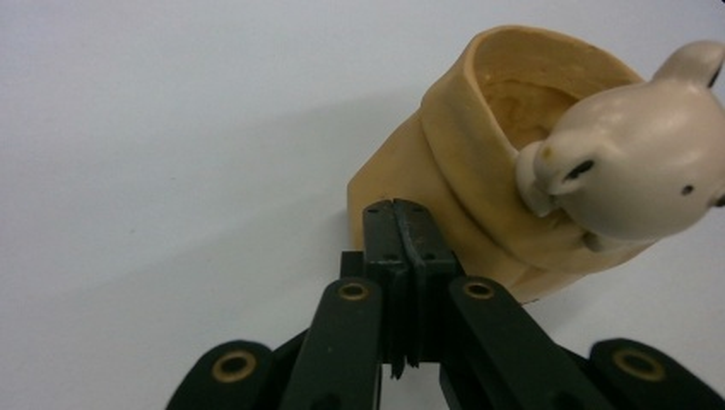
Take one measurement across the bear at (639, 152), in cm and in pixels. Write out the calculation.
True size ~ 2.9 cm
Edges: (608, 92), (680, 229)
Size in the image = sqrt((680 - 608)**2 + (229 - 92)**2) = 155 px
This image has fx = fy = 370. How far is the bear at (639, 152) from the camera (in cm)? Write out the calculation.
Distance from the camera = focal length * true size / size in the image = 370 * 2.9 / 155 = 6.9 cm
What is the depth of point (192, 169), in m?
0.151
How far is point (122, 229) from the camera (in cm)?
13.3
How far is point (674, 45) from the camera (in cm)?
30.6
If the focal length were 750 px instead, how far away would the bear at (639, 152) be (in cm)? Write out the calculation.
Distance from the camera = focal length * true size / size in the image = 750 * 2.9 / 155 = 14.0 cm
